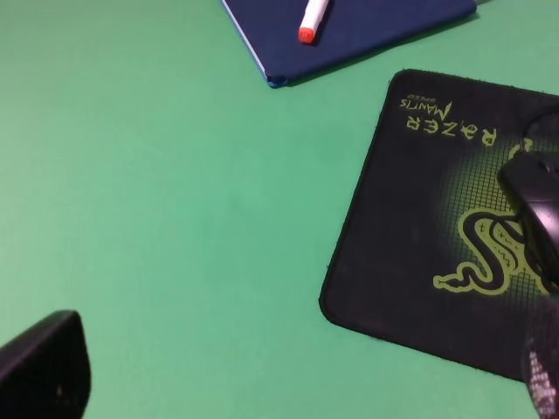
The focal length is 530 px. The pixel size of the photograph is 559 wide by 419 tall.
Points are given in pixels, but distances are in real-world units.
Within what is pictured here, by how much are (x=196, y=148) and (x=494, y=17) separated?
0.312m

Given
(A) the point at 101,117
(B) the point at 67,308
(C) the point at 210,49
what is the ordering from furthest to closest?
(C) the point at 210,49 → (A) the point at 101,117 → (B) the point at 67,308

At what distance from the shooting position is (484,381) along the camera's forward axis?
1.120 ft

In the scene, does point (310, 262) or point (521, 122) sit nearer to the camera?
point (310, 262)

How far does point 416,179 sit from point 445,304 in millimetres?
104

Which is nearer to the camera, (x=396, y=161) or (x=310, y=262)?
(x=310, y=262)

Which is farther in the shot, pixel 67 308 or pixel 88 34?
pixel 88 34

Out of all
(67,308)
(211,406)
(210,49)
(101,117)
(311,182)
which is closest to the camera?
(211,406)

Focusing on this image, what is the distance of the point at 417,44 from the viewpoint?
50.3 centimetres

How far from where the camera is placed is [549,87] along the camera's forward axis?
0.462 m

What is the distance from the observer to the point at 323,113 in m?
0.467

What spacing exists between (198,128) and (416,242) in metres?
0.211

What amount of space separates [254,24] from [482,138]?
238 mm

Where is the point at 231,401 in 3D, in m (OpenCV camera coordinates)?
(-0.031, 0.126, 0.347)

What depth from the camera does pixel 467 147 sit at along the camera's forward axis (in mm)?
434

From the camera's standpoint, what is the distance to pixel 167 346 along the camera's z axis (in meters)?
0.369

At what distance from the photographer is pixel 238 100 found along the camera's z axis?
0.483m

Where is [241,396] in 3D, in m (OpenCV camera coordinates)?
(-0.024, 0.124, 0.348)

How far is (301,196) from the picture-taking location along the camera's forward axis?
0.424 metres

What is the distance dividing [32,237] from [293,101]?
24.5 cm

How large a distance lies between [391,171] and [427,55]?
0.138m

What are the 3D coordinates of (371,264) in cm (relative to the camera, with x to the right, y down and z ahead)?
(6.8, 4.2, 38.7)

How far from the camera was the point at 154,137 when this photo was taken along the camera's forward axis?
0.469 m
